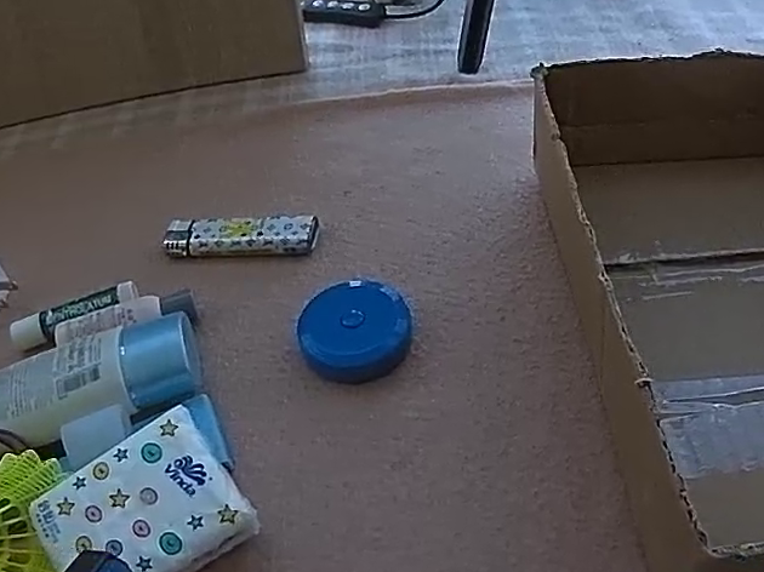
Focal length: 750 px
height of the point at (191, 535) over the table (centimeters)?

~2.5 cm

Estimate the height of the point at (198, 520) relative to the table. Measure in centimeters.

~2.6 cm

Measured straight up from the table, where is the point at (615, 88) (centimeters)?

~5.1 cm

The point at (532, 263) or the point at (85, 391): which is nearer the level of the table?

the point at (532, 263)

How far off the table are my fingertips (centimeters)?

~12.8 cm

